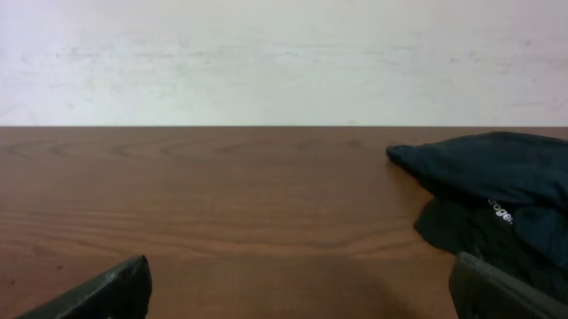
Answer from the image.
How far forward is the black garment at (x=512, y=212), measured from the fingertips along where the gripper points? (in cm) No need to be exact. Format: JSON
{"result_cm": 21}
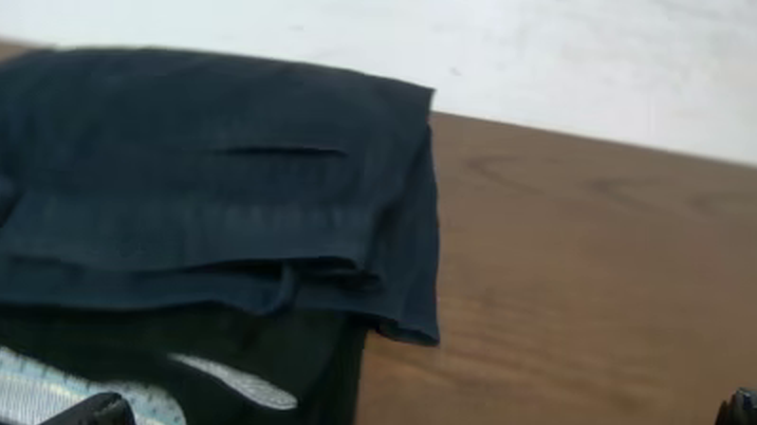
How far forward is the navy garment at (x=107, y=179), measured from the fingertips along where the gripper points? (in cm) No need to be exact. Format: JSON
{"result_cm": 20}
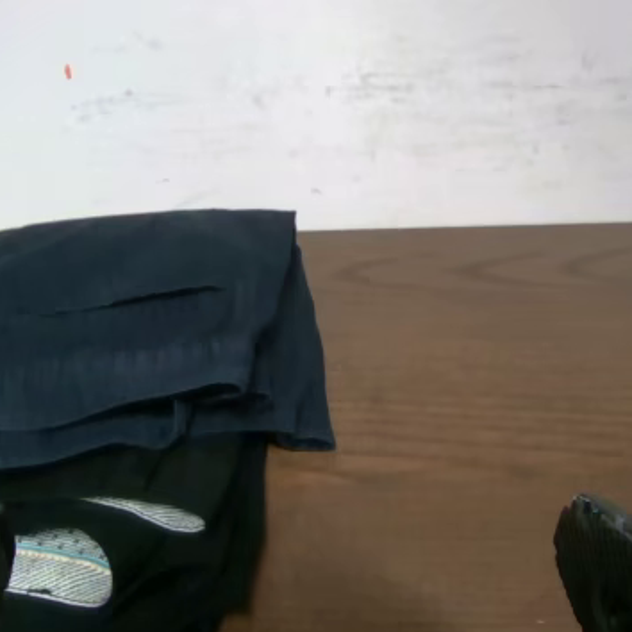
How far forward is the navy garment at (x=56, y=340), measured from the fingertips along where the gripper points? (in cm) No need to be exact. Format: JSON
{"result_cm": 21}
